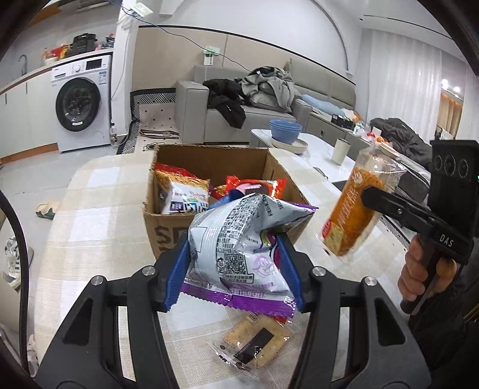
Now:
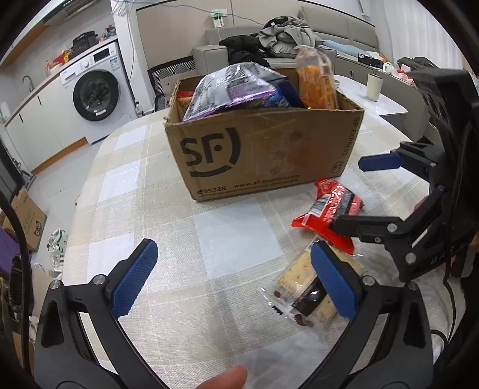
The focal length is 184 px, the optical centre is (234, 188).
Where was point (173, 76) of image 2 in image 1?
[152, 105]
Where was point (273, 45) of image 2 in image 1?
[253, 94]
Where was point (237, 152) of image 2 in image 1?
hidden
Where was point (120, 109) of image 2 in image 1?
[96, 126]
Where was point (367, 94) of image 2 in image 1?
[333, 158]
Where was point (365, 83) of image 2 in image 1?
[333, 145]
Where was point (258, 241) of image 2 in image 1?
[209, 306]
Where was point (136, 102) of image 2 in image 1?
[112, 123]
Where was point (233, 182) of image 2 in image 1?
hidden
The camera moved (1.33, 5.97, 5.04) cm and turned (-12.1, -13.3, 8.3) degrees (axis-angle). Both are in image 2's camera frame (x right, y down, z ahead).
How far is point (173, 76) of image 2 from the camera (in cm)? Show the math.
Match in image 1: (152, 105)
Lens distortion: too large to triangulate
Depth ≈ 208.3 cm
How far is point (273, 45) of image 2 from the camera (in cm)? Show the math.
Match in image 1: (253, 94)
Lens distortion: too large to triangulate
Depth ≈ 167.2 cm
